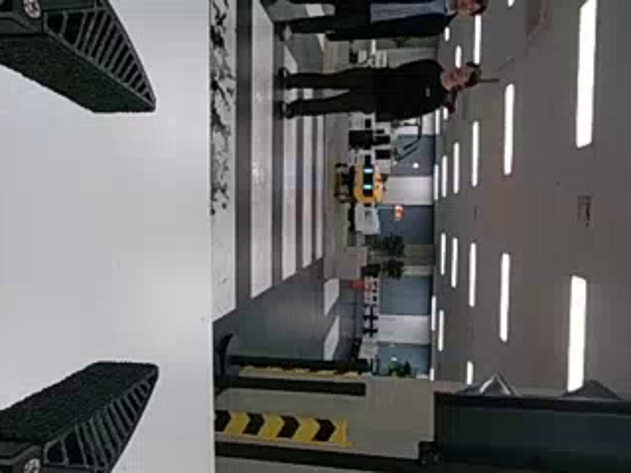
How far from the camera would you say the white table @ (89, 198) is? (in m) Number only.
0.36
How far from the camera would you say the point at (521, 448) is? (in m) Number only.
1.38
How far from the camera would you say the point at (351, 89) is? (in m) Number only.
3.87
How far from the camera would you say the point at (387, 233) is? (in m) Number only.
9.82
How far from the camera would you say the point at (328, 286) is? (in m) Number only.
6.87
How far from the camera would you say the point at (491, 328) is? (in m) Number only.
6.86
